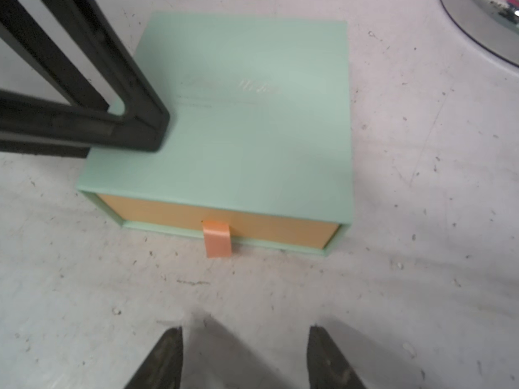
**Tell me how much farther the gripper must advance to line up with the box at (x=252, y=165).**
Still 0.030 m.

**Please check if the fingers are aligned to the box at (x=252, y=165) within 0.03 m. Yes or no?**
No.

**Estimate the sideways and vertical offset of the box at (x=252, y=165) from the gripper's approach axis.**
Go 0.001 m to the right and 0.048 m up.

